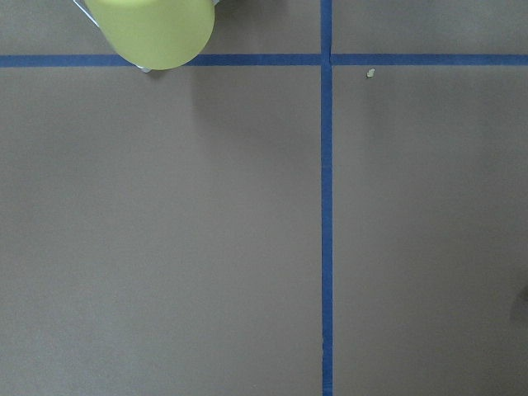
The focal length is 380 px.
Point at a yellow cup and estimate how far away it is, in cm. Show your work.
Pixel: (158, 35)
Edge pixels: (104, 34), (209, 34)
Apparent size = 209 - 104 = 105 px
True size ≈ 6.5 cm
Distance from the camera = focal length · true size / apparent size = 380 · 6.5 / 105 = 23.5 cm
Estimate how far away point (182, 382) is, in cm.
35.2
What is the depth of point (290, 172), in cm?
34.1
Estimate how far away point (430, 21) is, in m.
0.336
